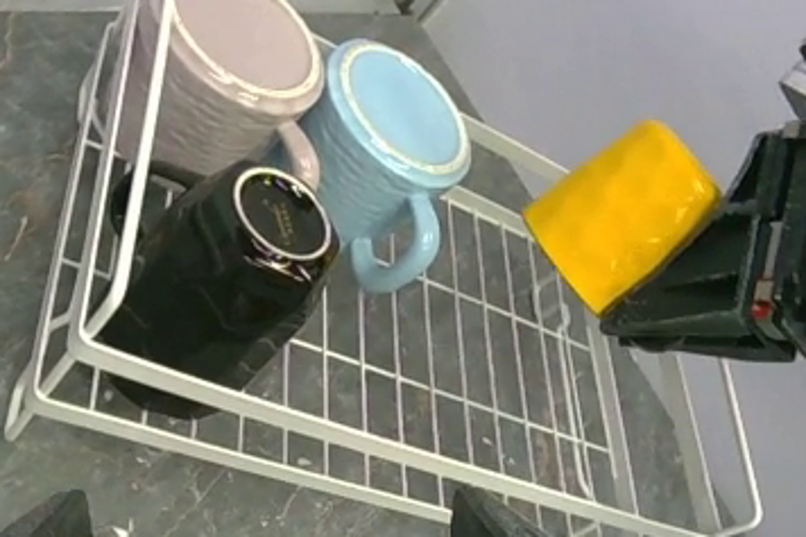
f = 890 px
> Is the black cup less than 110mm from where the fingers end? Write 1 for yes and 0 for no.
0
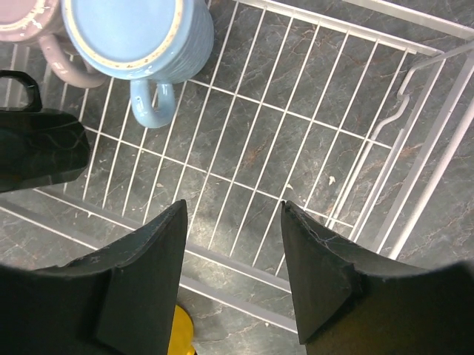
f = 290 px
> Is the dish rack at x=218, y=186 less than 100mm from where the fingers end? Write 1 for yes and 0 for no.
0
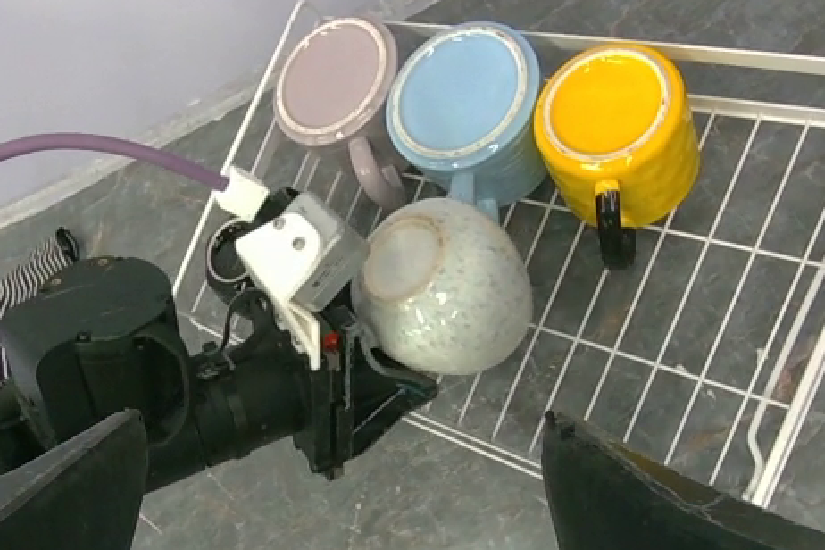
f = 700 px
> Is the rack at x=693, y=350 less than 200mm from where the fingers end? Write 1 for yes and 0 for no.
0
